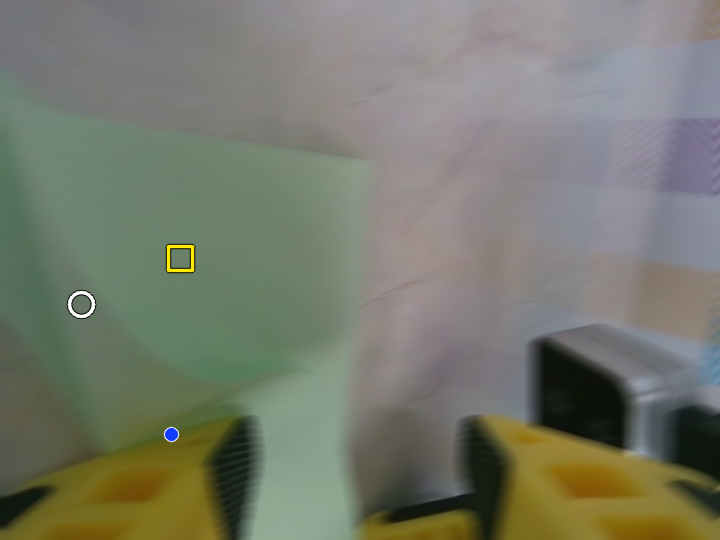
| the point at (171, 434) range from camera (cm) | 7.9 |
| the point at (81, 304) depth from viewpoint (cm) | 6.7 |
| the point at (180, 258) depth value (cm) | 7.8 |
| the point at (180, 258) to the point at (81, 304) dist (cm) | 1.7 |
